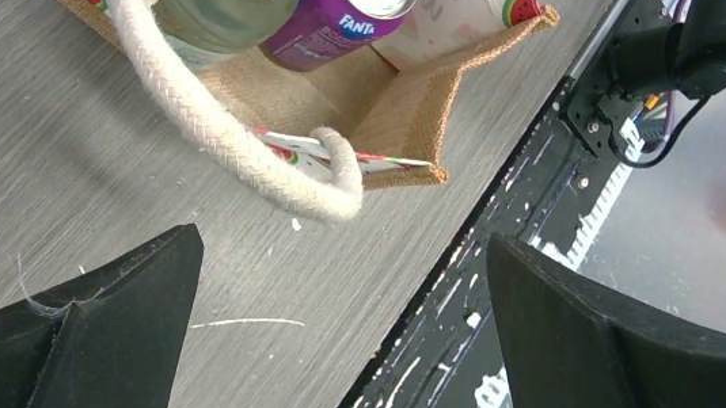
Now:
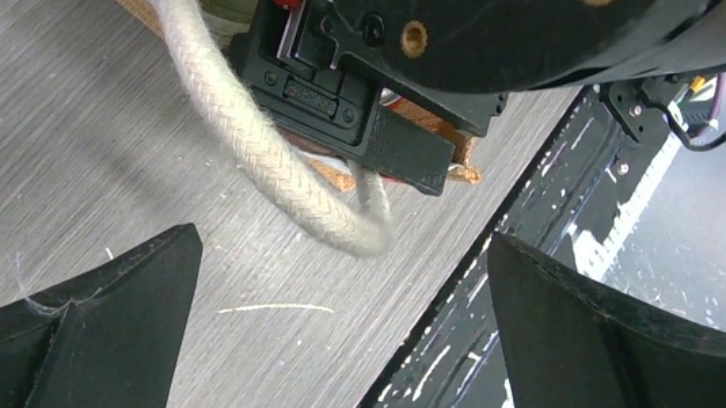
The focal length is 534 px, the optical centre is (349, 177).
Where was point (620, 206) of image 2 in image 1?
[582, 219]
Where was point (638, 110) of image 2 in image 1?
[595, 127]
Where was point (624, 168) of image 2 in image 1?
[585, 182]
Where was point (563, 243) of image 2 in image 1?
hidden
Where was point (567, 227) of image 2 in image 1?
[531, 239]
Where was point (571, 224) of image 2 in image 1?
[535, 237]
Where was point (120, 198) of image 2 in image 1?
[92, 217]
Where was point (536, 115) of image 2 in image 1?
[499, 132]
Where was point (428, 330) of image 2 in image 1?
[398, 342]
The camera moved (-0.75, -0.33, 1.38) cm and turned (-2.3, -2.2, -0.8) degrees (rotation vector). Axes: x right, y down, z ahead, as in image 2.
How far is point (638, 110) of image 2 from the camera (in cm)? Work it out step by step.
Match in image 1: (595, 127)
Lens distortion: small
With the camera's turn undone = (595, 127) rotated by (2.3, 2.2, 0.8) degrees = (622, 108)
Disparity in x = 622 - 638 = -16 px
Pixels from centre = 622 - 349 = 273 px
Depth = (focal length * move right - pixels from centre * move ahead) / disparity = (534 * (-0.75) - 273 * 1.38) / (-16) = (-400.5 - 376.74) / (-16) = -777.24 / (-16) = 48.6 cm
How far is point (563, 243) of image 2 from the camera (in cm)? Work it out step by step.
Match in image 1: hidden, so can't triangulate
Depth ≈ 46.1 cm
